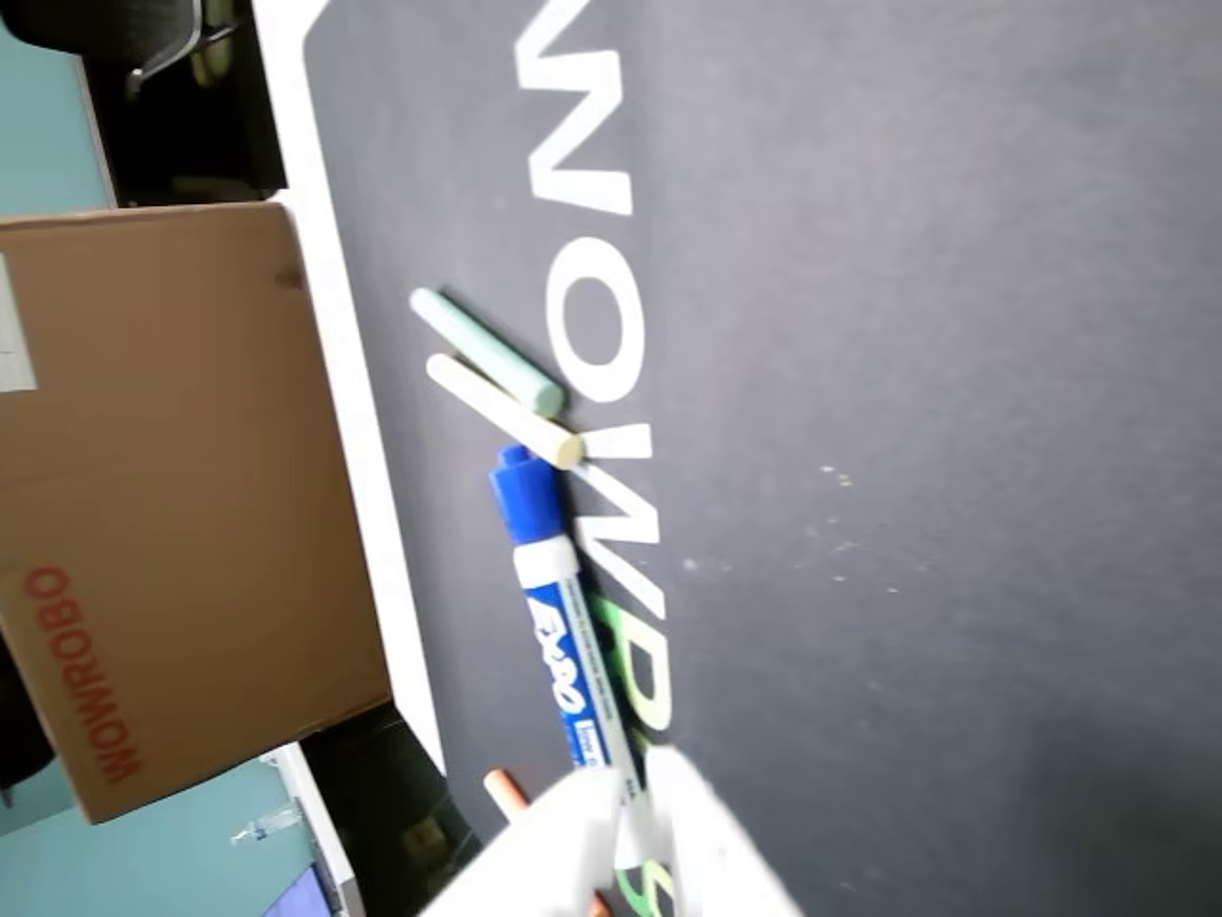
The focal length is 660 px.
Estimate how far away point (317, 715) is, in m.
0.558
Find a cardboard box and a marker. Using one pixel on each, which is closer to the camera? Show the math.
Cardboard box: pixel (172, 495), depth ≈ 45.8 cm
Marker: pixel (569, 642), depth ≈ 18.4 cm
Compare the depths: 18.4 < 45.8
Closer: marker
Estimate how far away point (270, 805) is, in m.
2.343
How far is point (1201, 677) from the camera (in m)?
0.077
